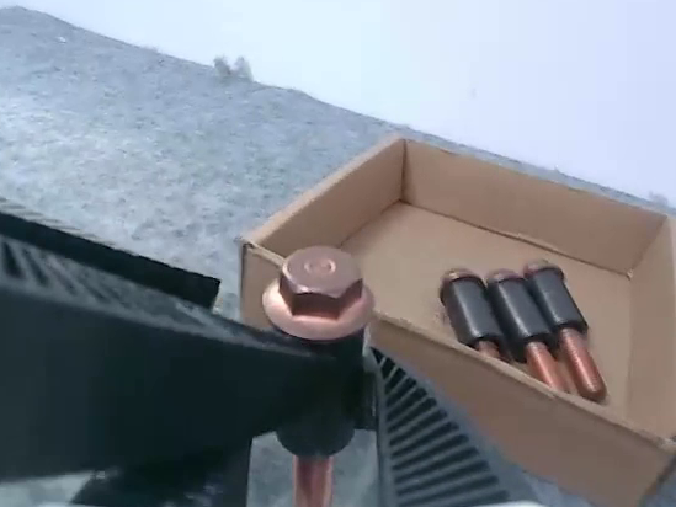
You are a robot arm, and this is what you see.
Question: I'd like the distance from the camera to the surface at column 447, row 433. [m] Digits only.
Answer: 0.095

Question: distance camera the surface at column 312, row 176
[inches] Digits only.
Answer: 17.3

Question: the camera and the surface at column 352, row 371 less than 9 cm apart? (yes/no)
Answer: no

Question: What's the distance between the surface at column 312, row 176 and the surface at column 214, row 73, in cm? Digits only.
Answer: 25.7

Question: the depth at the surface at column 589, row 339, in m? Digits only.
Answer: 0.322

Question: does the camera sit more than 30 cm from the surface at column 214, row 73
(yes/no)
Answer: yes

